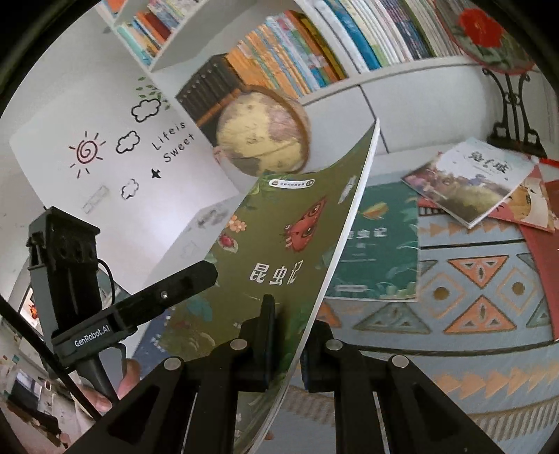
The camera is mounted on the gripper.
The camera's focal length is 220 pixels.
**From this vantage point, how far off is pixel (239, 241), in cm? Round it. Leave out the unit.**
21

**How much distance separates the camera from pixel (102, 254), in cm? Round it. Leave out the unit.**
117

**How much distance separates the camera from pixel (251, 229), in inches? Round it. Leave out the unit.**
8

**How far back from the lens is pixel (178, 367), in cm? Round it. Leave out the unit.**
6

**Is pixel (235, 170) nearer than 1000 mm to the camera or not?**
yep

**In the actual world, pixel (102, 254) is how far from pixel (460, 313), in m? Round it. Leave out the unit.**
1.82

